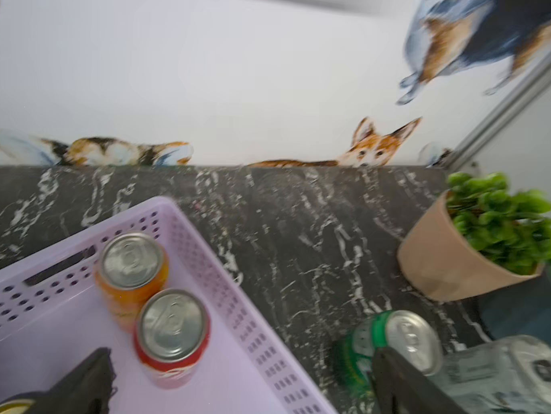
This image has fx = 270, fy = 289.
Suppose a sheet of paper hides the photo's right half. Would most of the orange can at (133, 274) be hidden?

No.

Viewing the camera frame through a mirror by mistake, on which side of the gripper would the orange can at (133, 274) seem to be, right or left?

Right.

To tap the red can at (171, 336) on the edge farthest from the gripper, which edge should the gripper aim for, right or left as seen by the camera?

Left.

